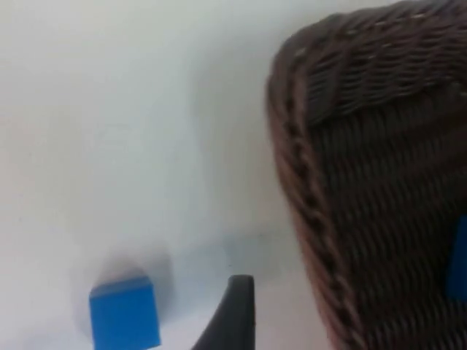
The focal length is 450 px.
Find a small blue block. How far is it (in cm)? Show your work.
Pixel: (124, 313)
Edges: (91, 320), (156, 312)
Size in pixels = √((156 - 91)² + (320 - 312)²) = 65 px
Real size ≈ 2.9 cm
Distance from the camera = focal length · real size / size in pixels = 450 · 2.9 / 65 = 20.1 cm
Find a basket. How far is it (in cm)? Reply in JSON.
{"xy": [367, 85], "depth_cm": 23.8}
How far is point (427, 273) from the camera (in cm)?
26.2
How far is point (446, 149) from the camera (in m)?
0.27
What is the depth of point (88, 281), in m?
0.23
